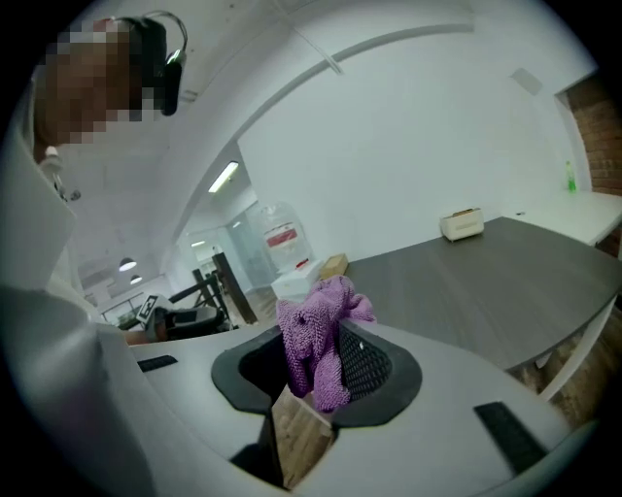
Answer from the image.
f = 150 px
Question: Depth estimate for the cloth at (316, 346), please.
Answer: Approx. 8.1 centimetres

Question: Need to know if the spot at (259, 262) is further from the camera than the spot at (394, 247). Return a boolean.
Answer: True

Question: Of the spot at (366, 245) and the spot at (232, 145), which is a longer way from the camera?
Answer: The spot at (232, 145)

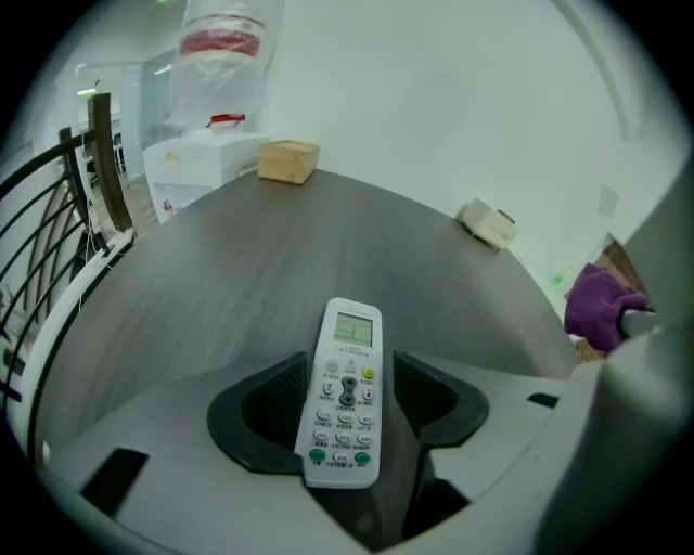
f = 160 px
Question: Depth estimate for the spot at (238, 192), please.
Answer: Approx. 26.9 centimetres

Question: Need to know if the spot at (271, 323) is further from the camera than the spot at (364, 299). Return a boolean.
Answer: False

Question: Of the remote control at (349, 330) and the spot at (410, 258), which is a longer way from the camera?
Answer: The spot at (410, 258)

